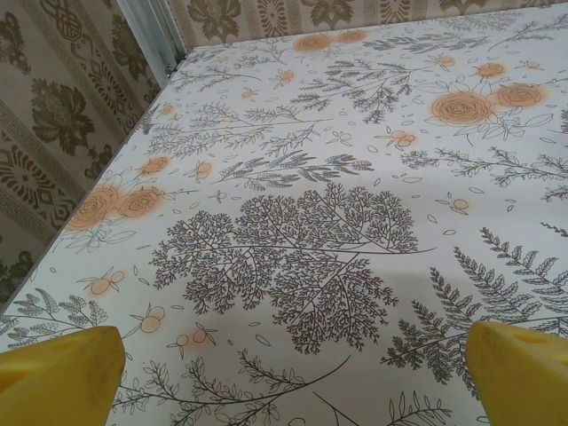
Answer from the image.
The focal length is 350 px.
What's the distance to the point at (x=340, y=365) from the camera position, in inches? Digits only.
6.0
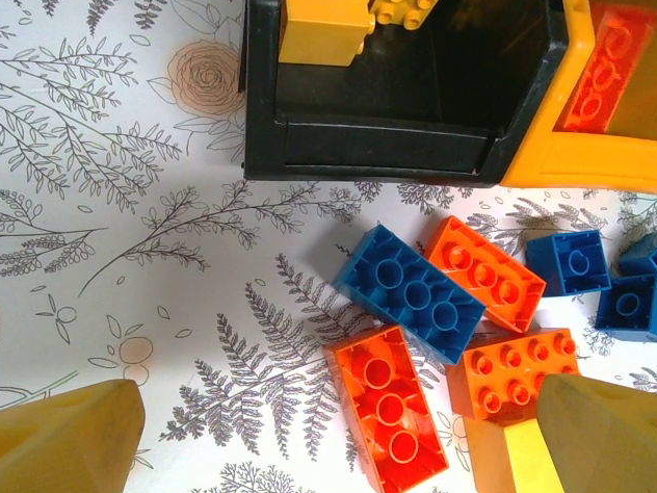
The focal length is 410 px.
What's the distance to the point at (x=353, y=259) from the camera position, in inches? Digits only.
6.9
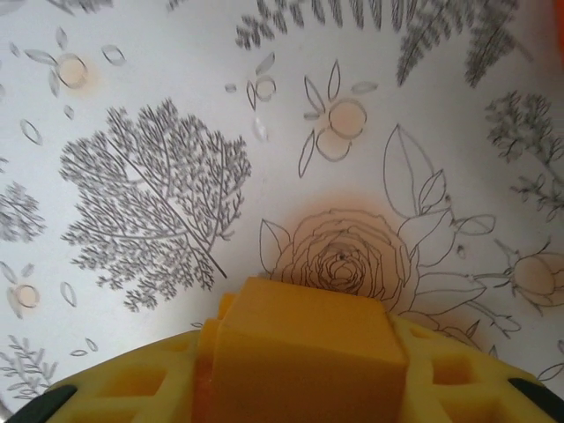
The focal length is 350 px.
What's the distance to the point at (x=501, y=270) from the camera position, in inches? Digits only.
3.8
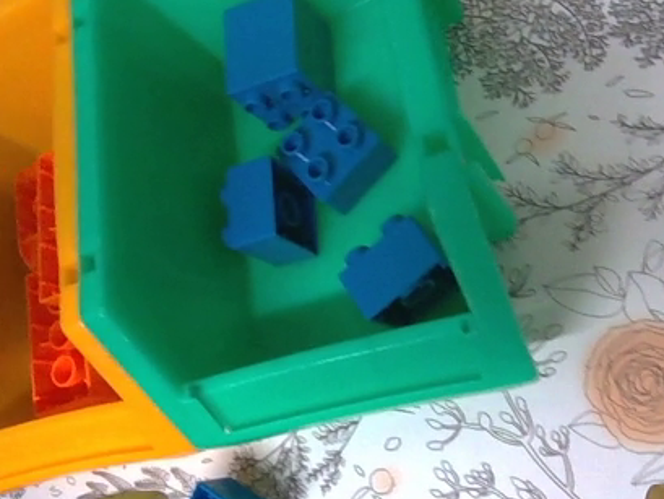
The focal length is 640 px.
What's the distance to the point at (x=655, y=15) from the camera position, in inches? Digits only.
8.3
